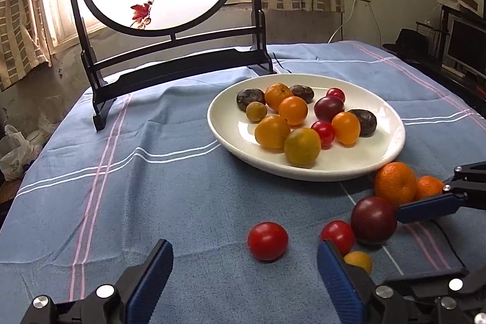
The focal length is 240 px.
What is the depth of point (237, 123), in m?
0.32
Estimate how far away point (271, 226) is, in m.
0.18
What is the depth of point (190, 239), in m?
0.20
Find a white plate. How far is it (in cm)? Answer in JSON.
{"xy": [338, 163], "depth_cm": 24.9}
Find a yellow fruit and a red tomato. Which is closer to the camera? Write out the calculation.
Yellow fruit: pixel (360, 259), depth ≈ 15.0 cm
Red tomato: pixel (268, 239), depth ≈ 17.3 cm
Compare the depths: 15.0 < 17.3
Answer: yellow fruit
